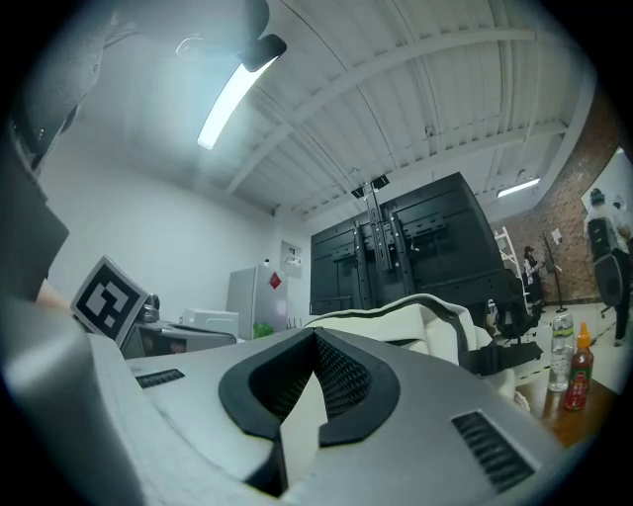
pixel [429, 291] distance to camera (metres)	0.6
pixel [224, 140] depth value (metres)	1.5
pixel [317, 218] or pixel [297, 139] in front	pixel [297, 139]
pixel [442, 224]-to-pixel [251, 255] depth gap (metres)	1.6
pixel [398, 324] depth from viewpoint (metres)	0.2
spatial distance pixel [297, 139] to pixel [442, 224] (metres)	1.9
